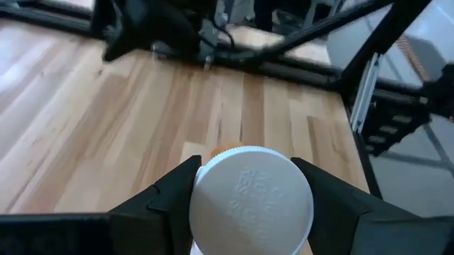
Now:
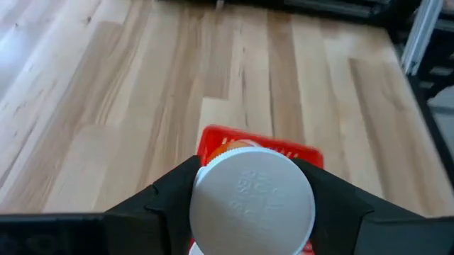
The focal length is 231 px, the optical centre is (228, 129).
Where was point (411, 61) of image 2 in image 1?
[357, 121]
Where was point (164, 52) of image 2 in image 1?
[157, 102]
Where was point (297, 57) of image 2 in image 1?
[265, 113]
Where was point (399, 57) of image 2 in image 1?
[349, 117]
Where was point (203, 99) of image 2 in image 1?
[185, 143]
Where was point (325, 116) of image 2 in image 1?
hidden
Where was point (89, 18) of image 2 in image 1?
[100, 72]
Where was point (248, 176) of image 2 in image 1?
moved
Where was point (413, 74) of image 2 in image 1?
[358, 131]
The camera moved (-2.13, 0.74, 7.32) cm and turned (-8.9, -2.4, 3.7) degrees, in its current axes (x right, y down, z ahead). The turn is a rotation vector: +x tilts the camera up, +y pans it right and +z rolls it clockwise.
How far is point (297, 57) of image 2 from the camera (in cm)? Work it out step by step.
In image 1: (265, 113)
Lens distortion: small
Corrected for the turn = (265, 113) rotated by (8.9, 2.4, -3.7) degrees = (274, 73)
Disparity in x = 274 - 297 = -23 px
Pixels from centre = 274 - 228 = 46 px
Depth = (focal length · move right - pixels from centre · move ahead) / disparity = (231 · (-2.13) - 46 · 7.32) / (-23) = (-492.03 - 336.72) / (-23) = -828.75 / (-23) = 36.0 cm
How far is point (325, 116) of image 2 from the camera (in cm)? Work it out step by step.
In image 1: hidden, so can't triangulate
Depth ≈ 30.5 cm
